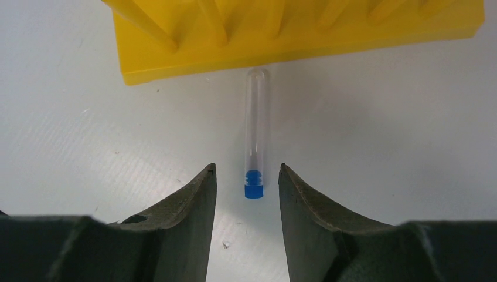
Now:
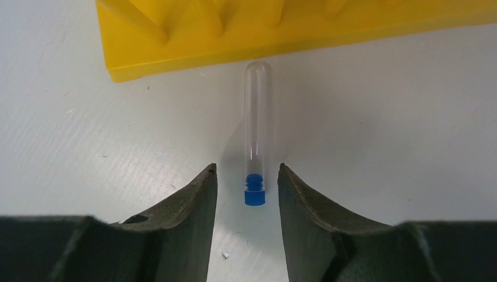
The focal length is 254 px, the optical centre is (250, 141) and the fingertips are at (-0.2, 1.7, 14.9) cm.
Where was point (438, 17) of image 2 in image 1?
[418, 32]
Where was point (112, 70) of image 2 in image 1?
[126, 74]
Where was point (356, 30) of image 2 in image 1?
[346, 42]
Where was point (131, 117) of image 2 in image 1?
[142, 117]
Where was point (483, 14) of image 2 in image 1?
[457, 31]
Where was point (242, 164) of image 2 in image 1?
[242, 160]
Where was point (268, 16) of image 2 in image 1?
[268, 29]
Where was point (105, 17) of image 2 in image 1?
[122, 26]
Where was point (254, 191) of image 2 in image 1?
[253, 185]
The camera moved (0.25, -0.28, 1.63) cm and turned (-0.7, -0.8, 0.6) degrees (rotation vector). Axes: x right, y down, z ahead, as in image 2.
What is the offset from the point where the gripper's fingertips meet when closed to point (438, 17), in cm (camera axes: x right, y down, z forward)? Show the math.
Match in image 1: (418, 32)
Lens distortion: small
Without the rotation = (418, 32) rotated by (0.7, 0.8, -0.6) degrees = (423, 25)
Parallax in x = 423 − 438 = -15 px
Pixels from centre = 423 − 250 = 173 px
Depth = (focal length × move right − pixels from centre × move ahead) / parallax = (254 × 0.25 − 173 × 1.63) / (-15) = (63.5 − 281.99) / (-15) = -218.49 / (-15) = 14.6 cm
Right of the camera ≈ 11.0 cm
Down from the camera ≈ -7.2 cm
From the fingertips = (right, down, depth) − fingertips = (11.0, -7.2, 14.6) − (-0.2, 1.7, 14.9) = (11.2, -8.9, -0.3) cm
If I closed now, would that point be between the fingertips? no
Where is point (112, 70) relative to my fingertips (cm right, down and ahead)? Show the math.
Match in image 1: (126, 74)
Lens distortion: small
Without the rotation = (126, 74) rotated by (0.7, 0.8, -0.6) degrees = (129, 72)
Parallax in x = 129 − 112 = 17 px
Pixels from centre = 129 − 250 = -121 px
Depth = (focal length × move right − pixels from centre × move ahead) / parallax = (254 × 0.25 − (-121) × 1.63) / 17 = (63.5 − (-197.23)) / 17 = 260.73 / 17 = 15.3 cm
Right of the camera = (x − centre x) × depth / focal length = (112 − 250) × 15.3 / 254 = -8.3 cm
Down from the camera = (y − centre y) × depth / focal length = (70 − 141) × 15.3 / 254 = -4.3 cm
From the fingertips = (right, down, depth) − fingertips = (-8.3, -4.3, 15.3) − (-0.2, 1.7, 14.9) = (-8.1, -6.0, 0.4) cm
If I closed now, would that point be between the fingertips? no
